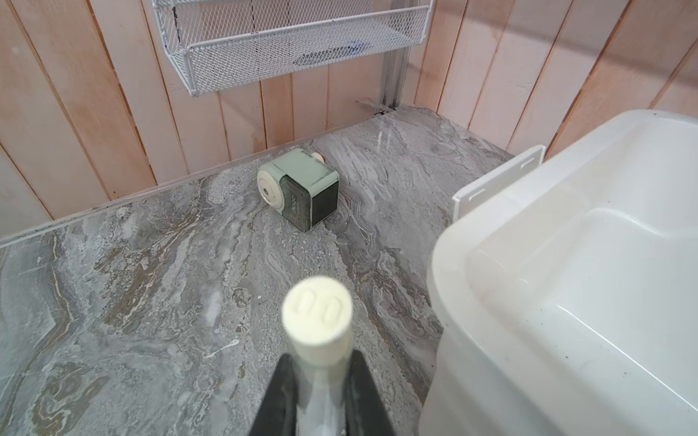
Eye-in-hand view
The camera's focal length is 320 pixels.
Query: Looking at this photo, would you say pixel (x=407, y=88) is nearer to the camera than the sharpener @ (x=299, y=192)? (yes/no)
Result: no
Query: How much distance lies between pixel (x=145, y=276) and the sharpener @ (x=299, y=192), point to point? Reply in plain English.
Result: The 3D distance between pixel (x=145, y=276) and the sharpener @ (x=299, y=192) comes to 17.4cm.
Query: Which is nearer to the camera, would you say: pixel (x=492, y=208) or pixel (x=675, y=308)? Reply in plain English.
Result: Between pixel (x=492, y=208) and pixel (x=675, y=308), the lens is nearest to pixel (x=492, y=208).
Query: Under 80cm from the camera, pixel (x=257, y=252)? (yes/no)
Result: yes
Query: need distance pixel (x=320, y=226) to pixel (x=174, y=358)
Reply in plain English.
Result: Between pixel (x=320, y=226) and pixel (x=174, y=358), the distance is 18.6cm.
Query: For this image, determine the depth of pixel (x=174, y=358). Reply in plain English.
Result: Pixel (x=174, y=358) has a depth from the camera of 25.6cm.
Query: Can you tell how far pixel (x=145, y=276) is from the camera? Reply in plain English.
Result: From the viewpoint of this photo, pixel (x=145, y=276) is 30.3cm away.
